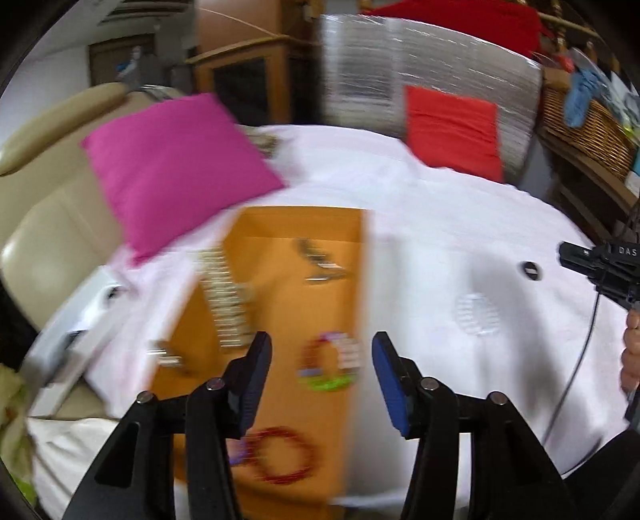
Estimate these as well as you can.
(1) I'm checking: the spot at <301, 444> further than 8 cm from the camera?
a. Yes b. No
Solution: a
(2) Depth estimate for the spot at <417, 387>, please.
a. 8 cm b. 13 cm
Solution: a
(3) Compare the spot at <227, 395> with the spot at <449, 348>: which one is closer to the camera?
a. the spot at <449, 348> b. the spot at <227, 395>
Solution: b
(4) I want to know how far the spot at <291, 152> is from the camera.
a. 552 cm b. 267 cm c. 129 cm d. 62 cm
Solution: d
(5) Now find how far the spot at <356, 259> is from the spot at <291, 152>.
a. 71 cm b. 44 cm c. 17 cm d. 27 cm
Solution: b
(6) the spot at <377, 93> further than 40 cm from cam
a. No b. Yes
Solution: b
(7) how far the spot at <301, 444> from the spot at <227, 395>
a. 18 cm b. 33 cm c. 9 cm d. 63 cm
Solution: a
